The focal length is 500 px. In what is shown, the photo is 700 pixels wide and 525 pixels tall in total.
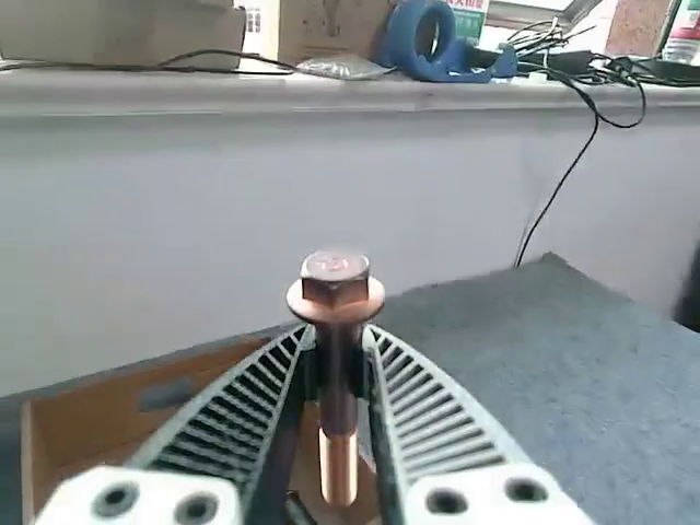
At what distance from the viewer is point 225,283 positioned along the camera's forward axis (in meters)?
0.522

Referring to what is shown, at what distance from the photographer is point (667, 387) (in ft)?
1.769

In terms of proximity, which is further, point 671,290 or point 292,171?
point 671,290

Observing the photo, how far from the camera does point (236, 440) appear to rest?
88mm

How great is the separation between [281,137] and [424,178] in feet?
0.665

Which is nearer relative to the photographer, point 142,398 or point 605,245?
point 142,398

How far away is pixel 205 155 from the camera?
0.450 metres

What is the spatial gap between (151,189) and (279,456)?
387 millimetres

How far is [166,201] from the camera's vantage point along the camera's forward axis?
449 millimetres

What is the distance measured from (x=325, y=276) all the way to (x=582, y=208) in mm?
779

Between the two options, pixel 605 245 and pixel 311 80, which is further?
pixel 605 245

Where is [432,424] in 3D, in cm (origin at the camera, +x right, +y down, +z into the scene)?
(1.6, 3.0, 9.0)

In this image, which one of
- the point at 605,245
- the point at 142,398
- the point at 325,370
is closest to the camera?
the point at 325,370

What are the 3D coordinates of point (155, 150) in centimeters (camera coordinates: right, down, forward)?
(-15.8, -9.0, 42.3)

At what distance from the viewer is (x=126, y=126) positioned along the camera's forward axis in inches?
15.78

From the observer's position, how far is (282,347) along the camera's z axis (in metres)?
0.119

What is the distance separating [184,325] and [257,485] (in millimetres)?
461

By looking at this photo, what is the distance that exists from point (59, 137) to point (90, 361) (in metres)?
0.213

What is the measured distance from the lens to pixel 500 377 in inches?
20.50

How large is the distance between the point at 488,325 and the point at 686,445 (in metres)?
0.226

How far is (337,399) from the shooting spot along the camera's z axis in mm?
127

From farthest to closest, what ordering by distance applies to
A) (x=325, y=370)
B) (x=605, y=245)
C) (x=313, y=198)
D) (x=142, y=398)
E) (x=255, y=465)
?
(x=605, y=245) > (x=313, y=198) > (x=142, y=398) > (x=325, y=370) > (x=255, y=465)

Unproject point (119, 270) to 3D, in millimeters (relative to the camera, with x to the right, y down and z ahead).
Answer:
(-201, 13, 452)
